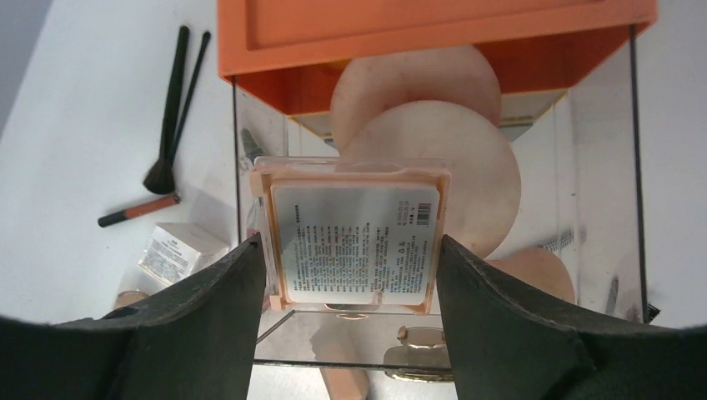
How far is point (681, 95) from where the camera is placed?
30.3cm

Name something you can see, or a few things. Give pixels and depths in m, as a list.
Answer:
- square peach compact (357,200): 0.120 m

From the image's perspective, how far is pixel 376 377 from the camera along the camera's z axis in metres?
0.350

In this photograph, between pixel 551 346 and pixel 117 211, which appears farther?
pixel 117 211

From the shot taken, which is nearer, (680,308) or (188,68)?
(680,308)

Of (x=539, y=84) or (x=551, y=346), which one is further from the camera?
(x=539, y=84)

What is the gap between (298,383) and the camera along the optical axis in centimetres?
36.7

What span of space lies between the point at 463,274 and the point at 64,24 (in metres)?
0.568

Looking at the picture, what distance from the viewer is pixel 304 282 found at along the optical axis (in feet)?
0.452

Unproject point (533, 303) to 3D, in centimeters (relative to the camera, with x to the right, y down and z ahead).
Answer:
(4.0, 2.3, 8.1)

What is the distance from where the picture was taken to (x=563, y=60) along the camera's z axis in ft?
0.590

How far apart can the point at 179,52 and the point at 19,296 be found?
36.5 centimetres

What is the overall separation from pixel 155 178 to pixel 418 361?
0.355 m

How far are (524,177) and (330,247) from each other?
0.259 meters

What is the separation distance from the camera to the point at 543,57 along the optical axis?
0.595 ft

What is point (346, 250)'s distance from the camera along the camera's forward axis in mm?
130

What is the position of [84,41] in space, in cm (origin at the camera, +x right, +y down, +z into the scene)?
(-33.3, -19.4, 43.4)

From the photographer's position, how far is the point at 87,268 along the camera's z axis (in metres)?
0.425
